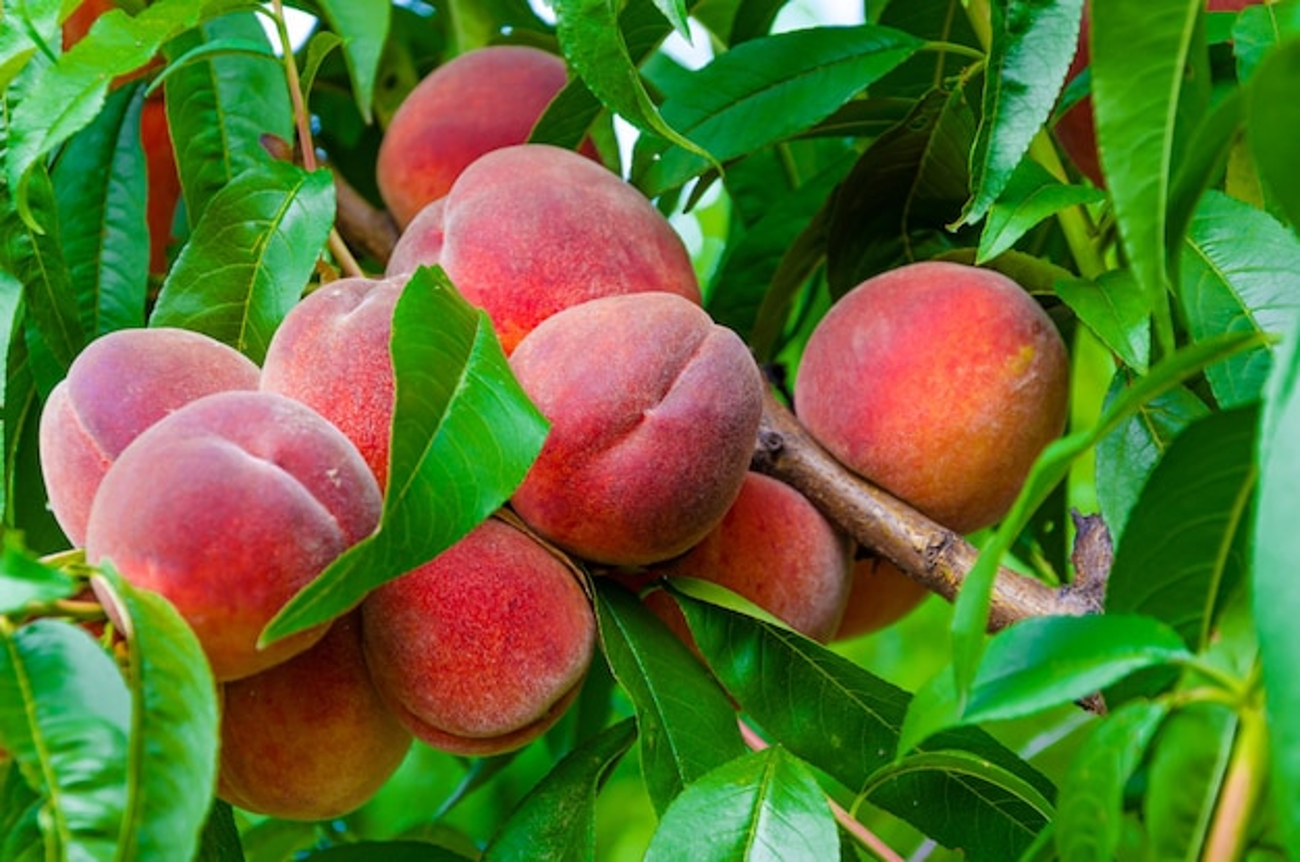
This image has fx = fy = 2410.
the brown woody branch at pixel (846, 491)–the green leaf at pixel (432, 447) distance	7 inches
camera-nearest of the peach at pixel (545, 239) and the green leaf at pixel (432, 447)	the green leaf
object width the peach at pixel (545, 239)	3 inches
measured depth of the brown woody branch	26 inches
